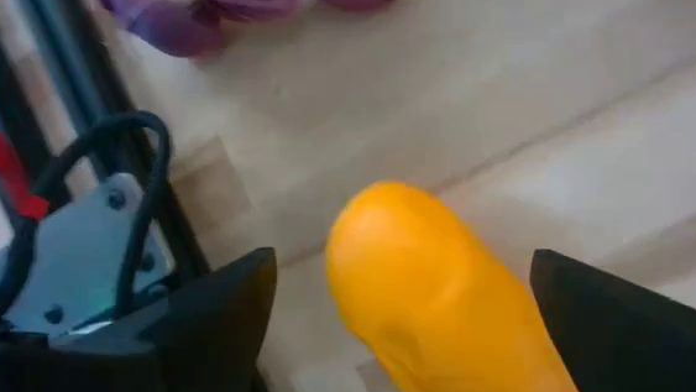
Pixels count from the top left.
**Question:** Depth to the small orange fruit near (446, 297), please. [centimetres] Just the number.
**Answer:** 13.1

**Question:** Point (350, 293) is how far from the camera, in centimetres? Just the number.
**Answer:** 14.1

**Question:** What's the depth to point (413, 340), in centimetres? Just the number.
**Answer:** 13.3

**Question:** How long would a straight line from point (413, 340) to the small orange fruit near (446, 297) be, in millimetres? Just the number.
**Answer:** 18

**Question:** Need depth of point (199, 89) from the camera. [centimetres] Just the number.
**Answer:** 19.4

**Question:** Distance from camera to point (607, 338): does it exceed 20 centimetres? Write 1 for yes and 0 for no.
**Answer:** 0

